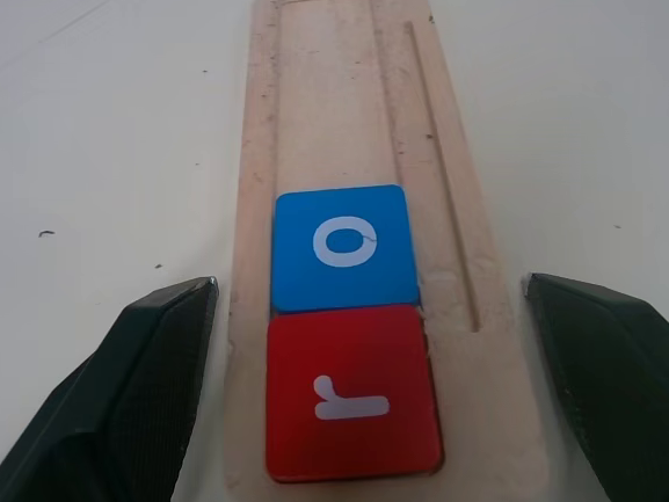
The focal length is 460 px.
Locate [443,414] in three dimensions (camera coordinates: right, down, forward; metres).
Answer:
(0.021, 0.032, 0.089)

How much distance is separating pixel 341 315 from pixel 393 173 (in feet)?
0.148

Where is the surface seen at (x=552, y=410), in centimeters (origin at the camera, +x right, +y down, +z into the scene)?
(4.7, 3.5, 9.8)

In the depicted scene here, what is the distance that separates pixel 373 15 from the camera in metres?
0.153

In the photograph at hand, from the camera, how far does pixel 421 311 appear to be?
9.9cm

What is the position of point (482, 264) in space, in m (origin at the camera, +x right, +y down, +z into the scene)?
(0.034, 0.003, 0.106)

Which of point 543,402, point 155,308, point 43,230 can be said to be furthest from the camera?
point 43,230

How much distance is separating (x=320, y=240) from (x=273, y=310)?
1.9 cm

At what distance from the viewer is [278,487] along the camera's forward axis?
0.083m

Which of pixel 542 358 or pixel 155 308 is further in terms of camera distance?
pixel 542 358

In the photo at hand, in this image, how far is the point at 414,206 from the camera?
0.114 m

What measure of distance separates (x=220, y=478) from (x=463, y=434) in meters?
0.051

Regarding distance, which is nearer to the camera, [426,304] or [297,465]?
[297,465]

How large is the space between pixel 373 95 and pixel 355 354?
8.2cm

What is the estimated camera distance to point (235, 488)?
0.273 feet

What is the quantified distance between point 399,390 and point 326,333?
0.018 m

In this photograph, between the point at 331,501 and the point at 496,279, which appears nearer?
the point at 331,501

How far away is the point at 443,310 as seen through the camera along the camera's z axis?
100 mm

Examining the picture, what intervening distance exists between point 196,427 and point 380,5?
0.469 ft

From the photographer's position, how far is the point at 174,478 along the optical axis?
74mm

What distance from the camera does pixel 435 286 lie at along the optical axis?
103mm

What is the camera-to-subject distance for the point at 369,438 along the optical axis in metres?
0.079

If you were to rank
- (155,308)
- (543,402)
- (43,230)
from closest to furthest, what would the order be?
(155,308) → (543,402) → (43,230)
